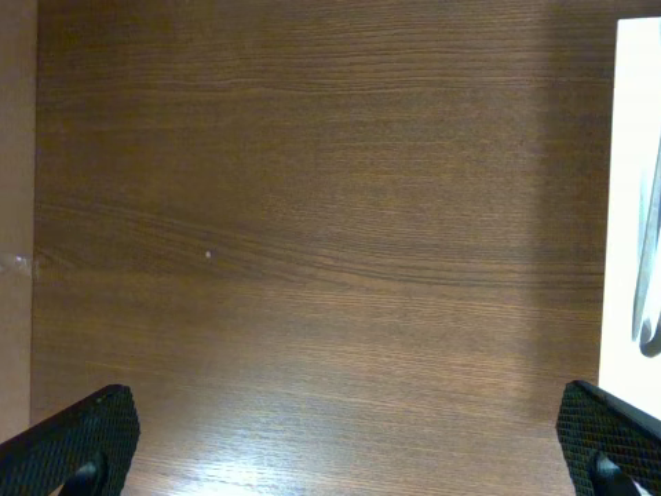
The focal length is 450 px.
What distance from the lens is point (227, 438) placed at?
1.411ft

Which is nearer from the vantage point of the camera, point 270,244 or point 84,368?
point 270,244

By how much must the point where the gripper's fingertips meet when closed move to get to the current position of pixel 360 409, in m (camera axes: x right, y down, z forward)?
(0.023, 0.109, 0.298)

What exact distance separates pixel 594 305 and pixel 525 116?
0.159m

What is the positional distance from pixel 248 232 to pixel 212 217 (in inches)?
1.58

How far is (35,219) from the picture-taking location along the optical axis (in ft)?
1.615

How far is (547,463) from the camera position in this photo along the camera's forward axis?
1.147 ft

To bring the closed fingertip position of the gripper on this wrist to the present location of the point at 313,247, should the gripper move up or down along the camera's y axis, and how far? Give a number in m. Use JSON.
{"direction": "up", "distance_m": 0.035}

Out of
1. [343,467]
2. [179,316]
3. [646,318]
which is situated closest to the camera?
[646,318]

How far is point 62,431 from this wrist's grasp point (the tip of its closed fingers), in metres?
0.052

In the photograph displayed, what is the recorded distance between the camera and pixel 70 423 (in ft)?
0.253

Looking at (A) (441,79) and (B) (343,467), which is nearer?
(A) (441,79)

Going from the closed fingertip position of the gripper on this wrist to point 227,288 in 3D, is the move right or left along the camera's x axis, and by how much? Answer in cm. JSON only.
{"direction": "left", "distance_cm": 10.0}

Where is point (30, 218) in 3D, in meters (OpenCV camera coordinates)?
(-0.322, -0.032, 0.494)

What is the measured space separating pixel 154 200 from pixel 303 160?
0.159 m

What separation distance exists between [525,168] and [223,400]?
342 millimetres

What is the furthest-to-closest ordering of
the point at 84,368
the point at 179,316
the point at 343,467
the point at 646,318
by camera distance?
1. the point at 84,368
2. the point at 179,316
3. the point at 343,467
4. the point at 646,318

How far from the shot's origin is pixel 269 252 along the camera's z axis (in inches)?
16.37

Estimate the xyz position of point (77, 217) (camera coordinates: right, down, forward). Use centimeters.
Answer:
(-26.3, -3.2, 47.6)

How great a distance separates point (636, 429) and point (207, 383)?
16.36 inches

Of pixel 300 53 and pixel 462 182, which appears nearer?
pixel 462 182

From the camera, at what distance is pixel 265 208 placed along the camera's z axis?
417mm

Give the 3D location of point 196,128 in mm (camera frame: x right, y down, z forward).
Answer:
(-128, -115, 436)

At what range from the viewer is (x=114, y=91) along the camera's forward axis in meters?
0.462

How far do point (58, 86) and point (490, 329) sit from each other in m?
0.496

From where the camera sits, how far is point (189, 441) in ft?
1.451

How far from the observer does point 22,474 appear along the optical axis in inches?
2.59
